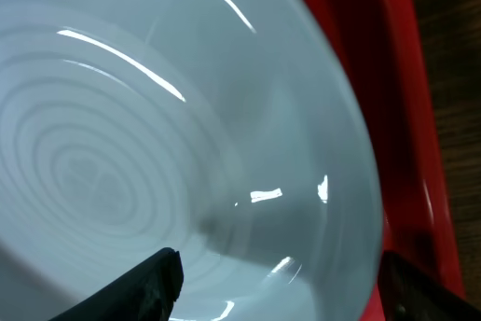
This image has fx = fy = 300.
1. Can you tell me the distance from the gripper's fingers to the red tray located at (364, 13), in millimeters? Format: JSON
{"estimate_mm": 76}
